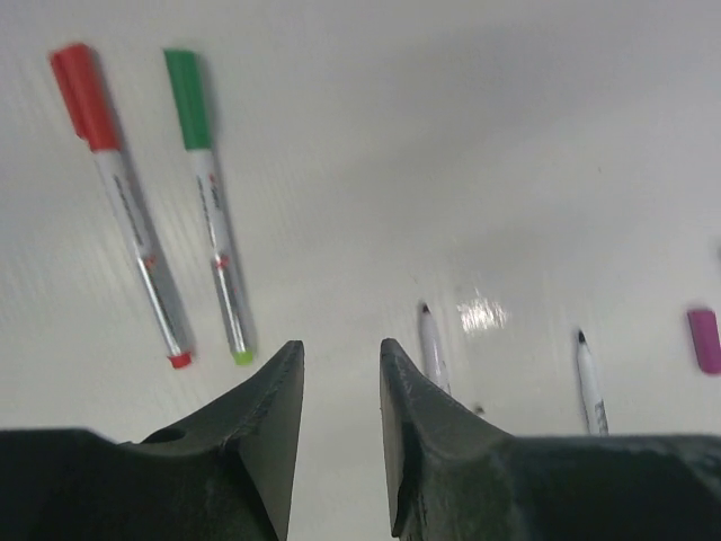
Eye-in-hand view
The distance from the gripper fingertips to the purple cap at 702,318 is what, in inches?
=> approx. 8.7 inches
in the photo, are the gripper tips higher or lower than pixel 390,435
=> higher
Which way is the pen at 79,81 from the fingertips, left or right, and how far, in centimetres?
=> left: 10.4 centimetres
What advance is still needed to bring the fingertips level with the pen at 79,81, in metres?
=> approx. 0.090 metres
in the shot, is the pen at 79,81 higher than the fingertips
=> yes
